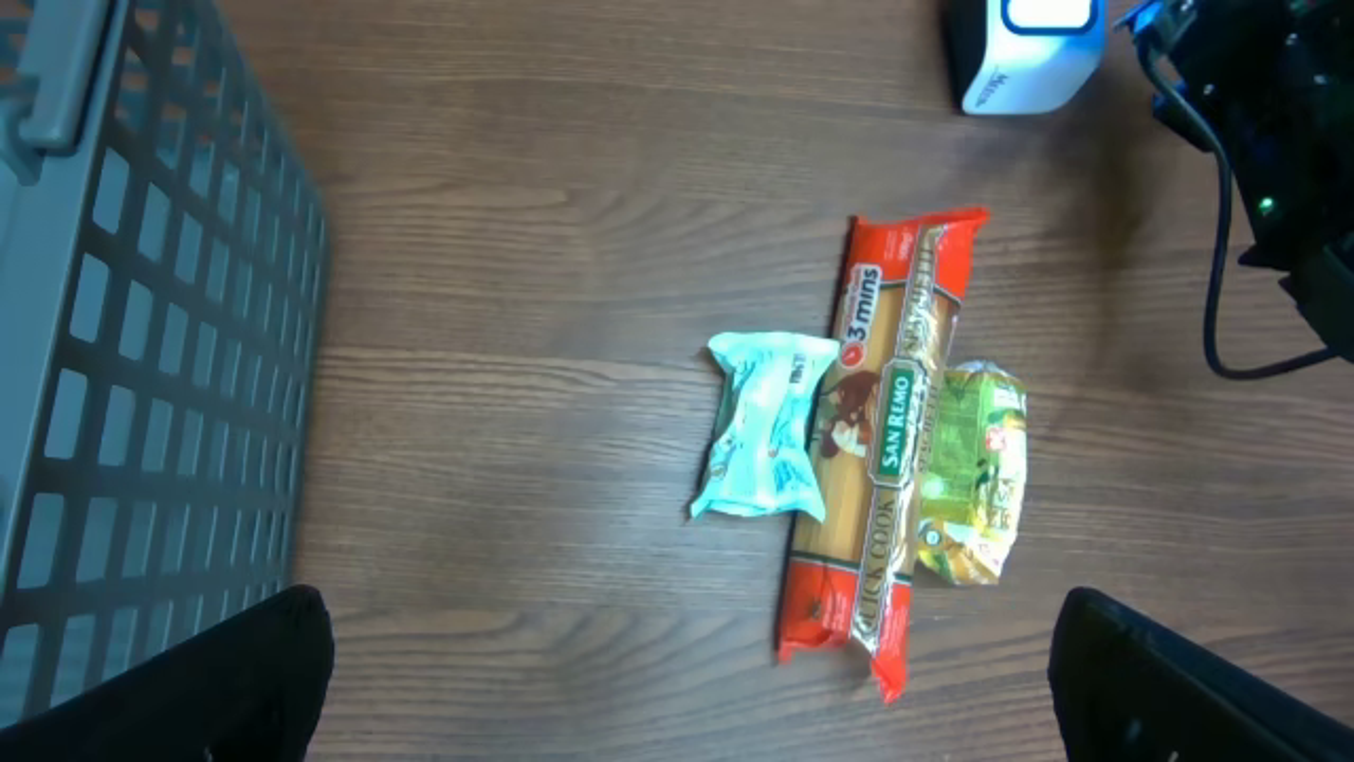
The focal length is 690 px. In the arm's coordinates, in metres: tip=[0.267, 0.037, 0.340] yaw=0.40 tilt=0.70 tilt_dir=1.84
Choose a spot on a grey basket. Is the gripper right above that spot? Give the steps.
Grey basket: at (166, 246)
Where the gripper would land: (618, 565)
Gap right in the picture ~ -0.179 m
Gap up in the picture ~ 0.119 m
Picture right, in the arm's axes = (cos(yaw), sin(yaw)) = (cos(0.40), sin(0.40)) = (0.921, 0.389)
Picture up, in the arm's axes = (-sin(yaw), cos(yaw)) = (-0.389, 0.921)
Move = gap right * picture right + gap up * picture up = -0.179 * (0.921, 0.389) + 0.119 * (-0.389, 0.921) = (-0.211, 0.040) m
Goal = tip + move = (0.267, 0.037) + (-0.211, 0.040) = (0.056, 0.077) m
Distance to move = sqrt((-0.211)**2 + 0.040**2) = 0.215 m
Lined up (within 0.02 m)? 0.215 >= 0.02, so no
